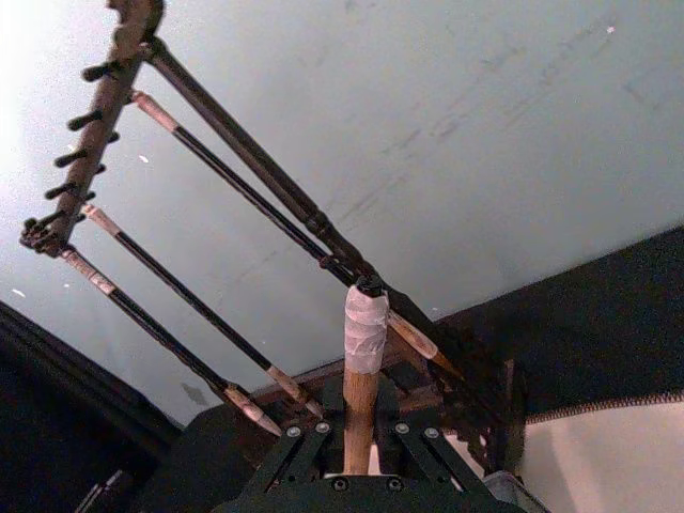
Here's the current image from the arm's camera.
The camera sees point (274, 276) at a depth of 548 mm.
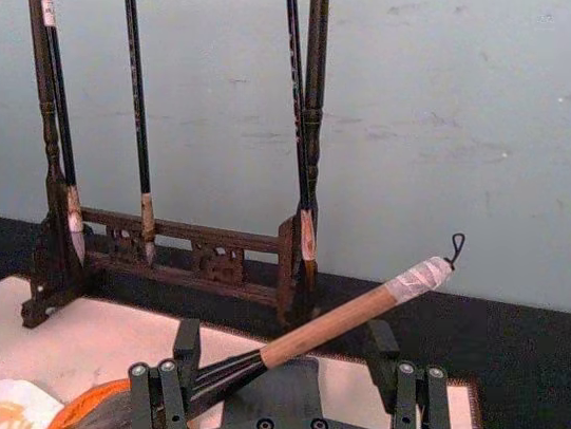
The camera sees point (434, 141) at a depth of 425 mm.
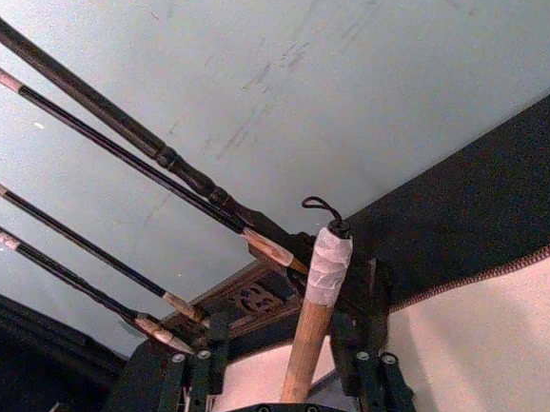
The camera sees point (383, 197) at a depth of 409 mm.
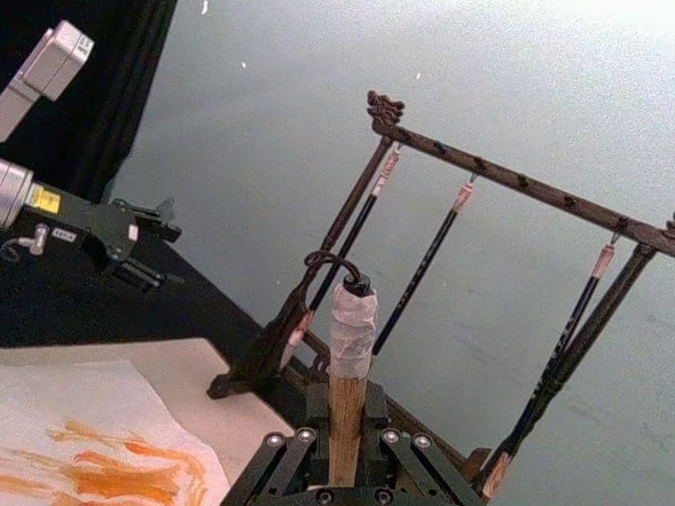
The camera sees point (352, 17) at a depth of 713 mm.
